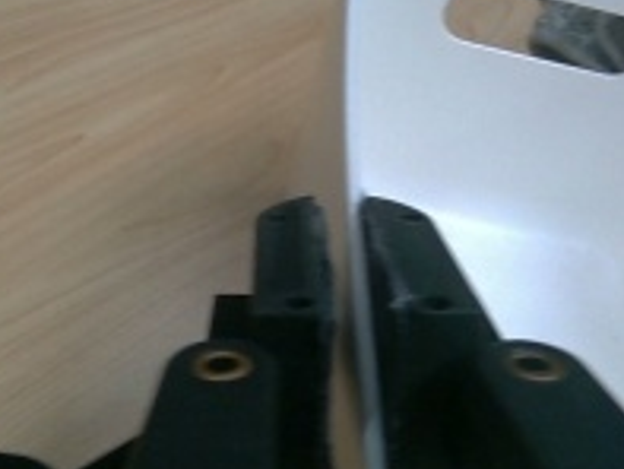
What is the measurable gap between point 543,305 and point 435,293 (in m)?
0.218

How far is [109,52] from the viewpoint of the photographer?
0.367 m

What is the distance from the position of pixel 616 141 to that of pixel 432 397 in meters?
0.239

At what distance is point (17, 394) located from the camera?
0.224 meters

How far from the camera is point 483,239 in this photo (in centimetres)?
30.3

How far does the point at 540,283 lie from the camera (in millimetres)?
291

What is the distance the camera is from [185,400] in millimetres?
67

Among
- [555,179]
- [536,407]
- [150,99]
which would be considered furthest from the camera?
[150,99]

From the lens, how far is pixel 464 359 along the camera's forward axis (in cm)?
7.6

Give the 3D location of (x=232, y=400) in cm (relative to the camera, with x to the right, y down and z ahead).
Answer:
(-0.8, 1.6, 6.6)

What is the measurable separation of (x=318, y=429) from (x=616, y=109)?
244 millimetres

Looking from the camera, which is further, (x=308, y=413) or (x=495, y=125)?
(x=495, y=125)

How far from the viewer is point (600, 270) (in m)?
0.294

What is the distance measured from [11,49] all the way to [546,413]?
354 mm

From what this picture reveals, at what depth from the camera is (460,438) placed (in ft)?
0.249

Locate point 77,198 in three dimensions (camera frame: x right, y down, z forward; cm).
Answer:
(-10.1, -1.6, 28.9)

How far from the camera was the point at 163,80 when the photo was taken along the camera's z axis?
0.360 m

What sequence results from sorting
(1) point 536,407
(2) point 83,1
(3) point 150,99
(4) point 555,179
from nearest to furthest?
(1) point 536,407 → (4) point 555,179 → (3) point 150,99 → (2) point 83,1

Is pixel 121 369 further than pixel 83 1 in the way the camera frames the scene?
No

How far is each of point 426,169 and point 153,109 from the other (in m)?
0.139

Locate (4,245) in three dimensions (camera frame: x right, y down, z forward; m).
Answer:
(-0.121, 0.004, 0.263)

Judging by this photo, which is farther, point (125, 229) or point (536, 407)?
point (125, 229)

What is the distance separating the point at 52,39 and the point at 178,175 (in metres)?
0.121
